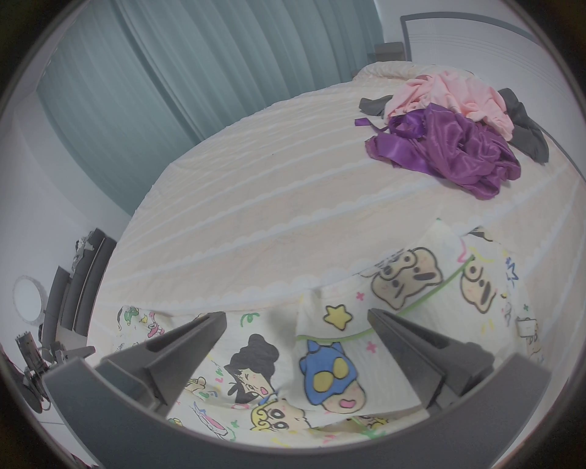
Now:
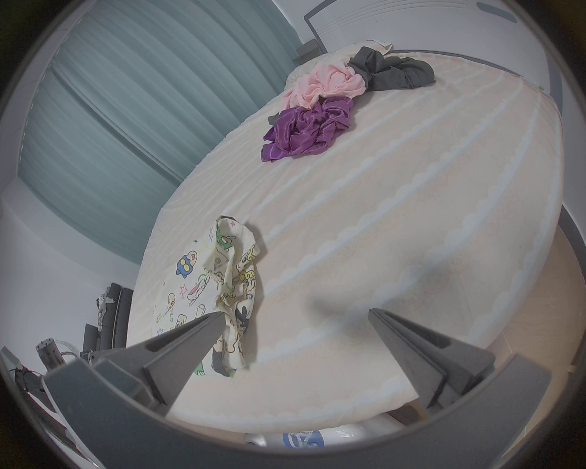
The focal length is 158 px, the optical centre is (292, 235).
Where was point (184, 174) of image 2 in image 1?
[208, 133]
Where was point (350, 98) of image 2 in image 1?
[505, 140]
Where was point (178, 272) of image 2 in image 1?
hidden
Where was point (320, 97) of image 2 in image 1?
[483, 119]
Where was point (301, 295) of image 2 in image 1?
out of view
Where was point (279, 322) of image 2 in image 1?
out of view
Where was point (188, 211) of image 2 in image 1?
[206, 183]
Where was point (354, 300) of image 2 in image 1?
out of view
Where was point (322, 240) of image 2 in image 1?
out of view
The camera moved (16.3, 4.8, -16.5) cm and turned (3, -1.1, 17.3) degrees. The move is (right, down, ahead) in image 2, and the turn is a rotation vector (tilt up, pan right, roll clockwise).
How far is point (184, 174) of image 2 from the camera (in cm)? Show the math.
Same point in image 1: (208, 133)
Lens distortion: too large to triangulate
Depth by eye ≈ 132.2 cm
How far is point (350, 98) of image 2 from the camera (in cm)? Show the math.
Same point in image 1: (505, 140)
Lens distortion: too large to triangulate
Depth by eye ≈ 26.0 cm
